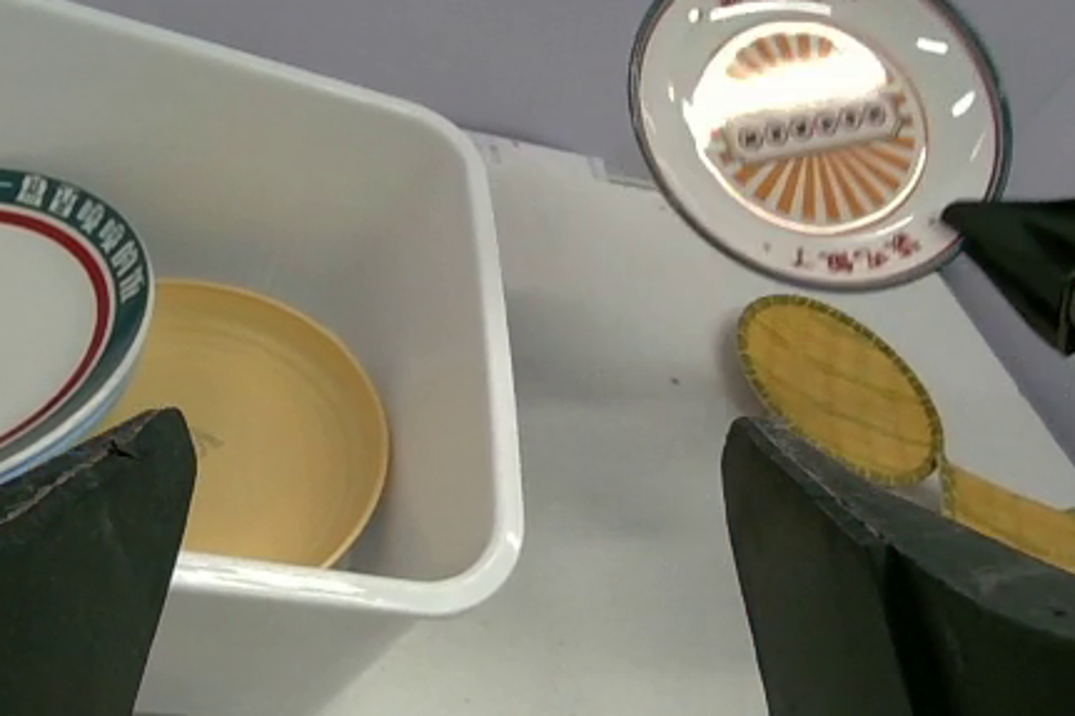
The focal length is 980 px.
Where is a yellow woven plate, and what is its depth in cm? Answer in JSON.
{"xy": [819, 367], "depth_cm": 75.9}
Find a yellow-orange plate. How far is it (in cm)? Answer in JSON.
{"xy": [283, 410], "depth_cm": 47.4}
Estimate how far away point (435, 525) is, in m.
0.383
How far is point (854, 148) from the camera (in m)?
0.511
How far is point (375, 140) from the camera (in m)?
0.489
